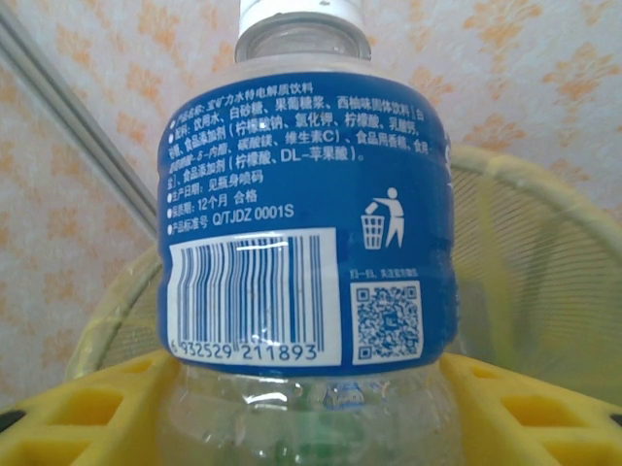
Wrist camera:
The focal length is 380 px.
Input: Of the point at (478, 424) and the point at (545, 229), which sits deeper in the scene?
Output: point at (545, 229)
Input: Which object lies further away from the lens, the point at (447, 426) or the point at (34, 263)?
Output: point at (34, 263)
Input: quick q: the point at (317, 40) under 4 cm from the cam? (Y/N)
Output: N
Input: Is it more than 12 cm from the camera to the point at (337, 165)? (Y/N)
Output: N
